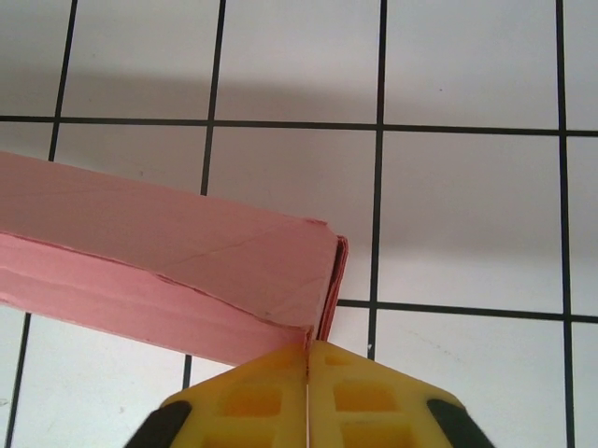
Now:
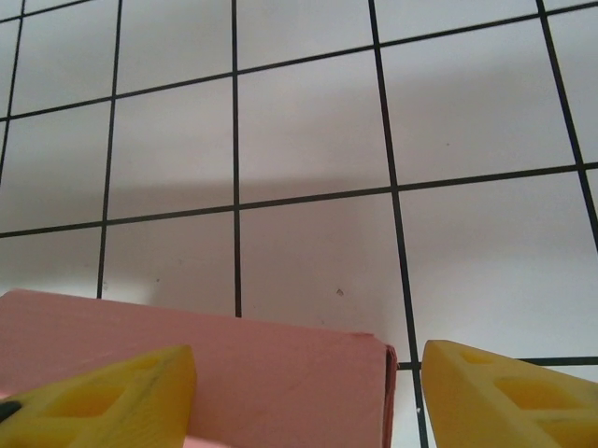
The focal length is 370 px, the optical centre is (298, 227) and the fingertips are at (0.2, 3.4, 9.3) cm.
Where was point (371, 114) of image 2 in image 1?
[370, 30]
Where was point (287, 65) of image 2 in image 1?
out of view
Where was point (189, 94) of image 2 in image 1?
out of view
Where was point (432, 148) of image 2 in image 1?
[424, 90]
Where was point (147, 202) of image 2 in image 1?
[109, 100]
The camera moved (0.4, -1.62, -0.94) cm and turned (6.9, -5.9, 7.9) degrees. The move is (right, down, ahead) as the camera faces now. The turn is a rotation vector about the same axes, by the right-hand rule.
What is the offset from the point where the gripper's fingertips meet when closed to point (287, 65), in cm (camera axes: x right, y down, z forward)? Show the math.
In image 1: out of view, so can't triangulate
Depth ≈ 25.5 cm
Right of the camera = (x − centre x) × depth ÷ focal length = (287 − 298) × 25.5 ÷ 370 = -0.8 cm
Down from the camera = (y − centre y) × depth ÷ focal length = (65 − 227) × 25.5 ÷ 370 = -11.2 cm
Offset = (right, down, depth) − fingertips = (-0.8, -11.2, 25.5) − (0.2, 3.4, 9.3) = (-1.0, -14.6, 16.2) cm
Between the fingers? no
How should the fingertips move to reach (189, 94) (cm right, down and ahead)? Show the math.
In image 1: out of view, so can't triangulate
Depth ≈ 26.8 cm
Right of the camera = (x − centre x) × depth ÷ focal length = (189 − 298) × 26.8 ÷ 370 = -7.9 cm
Down from the camera = (y − centre y) × depth ÷ focal length = (94 − 227) × 26.8 ÷ 370 = -9.6 cm
Offset = (right, down, depth) − fingertips = (-7.9, -9.6, 26.8) − (0.2, 3.4, 9.3) = (-8.1, -13.0, 17.5) cm
Between the fingers? no
